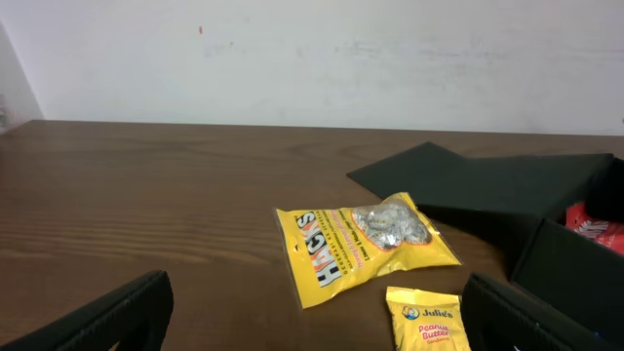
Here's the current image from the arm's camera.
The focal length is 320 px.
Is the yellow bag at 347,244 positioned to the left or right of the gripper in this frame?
right

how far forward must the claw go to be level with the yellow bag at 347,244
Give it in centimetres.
17.1

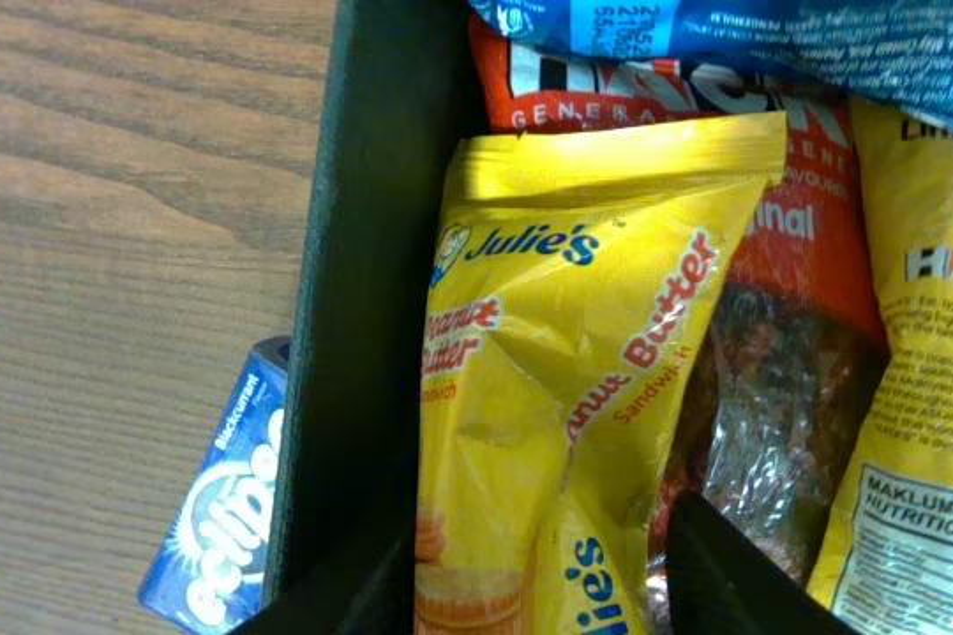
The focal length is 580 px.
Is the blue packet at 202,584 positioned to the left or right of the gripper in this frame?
left

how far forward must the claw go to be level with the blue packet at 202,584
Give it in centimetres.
2.7

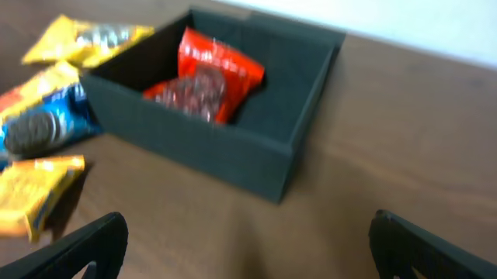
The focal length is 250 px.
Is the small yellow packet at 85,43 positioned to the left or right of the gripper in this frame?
left

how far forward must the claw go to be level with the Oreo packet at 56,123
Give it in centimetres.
15.2

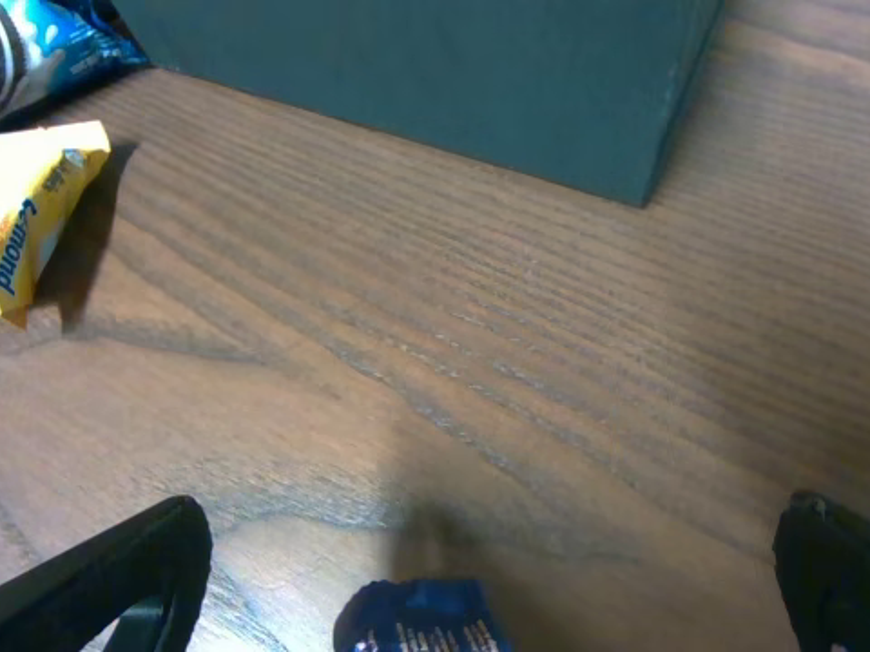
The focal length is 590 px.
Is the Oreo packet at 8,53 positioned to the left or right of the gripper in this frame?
left

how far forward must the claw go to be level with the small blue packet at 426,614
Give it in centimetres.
1.2

